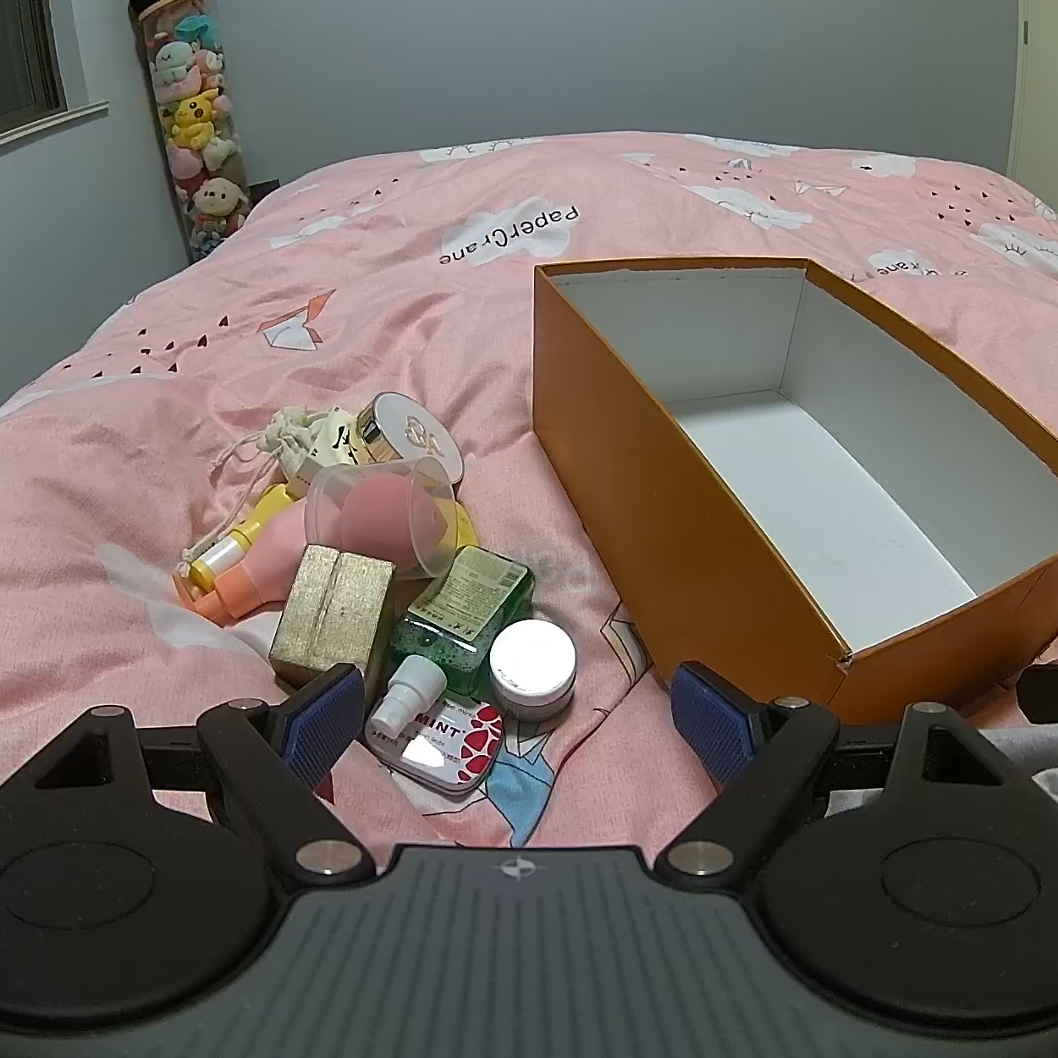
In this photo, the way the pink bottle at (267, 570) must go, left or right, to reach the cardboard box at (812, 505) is right.
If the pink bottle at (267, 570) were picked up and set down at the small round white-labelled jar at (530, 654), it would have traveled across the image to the right.
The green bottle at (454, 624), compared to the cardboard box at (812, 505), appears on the left side in the image.
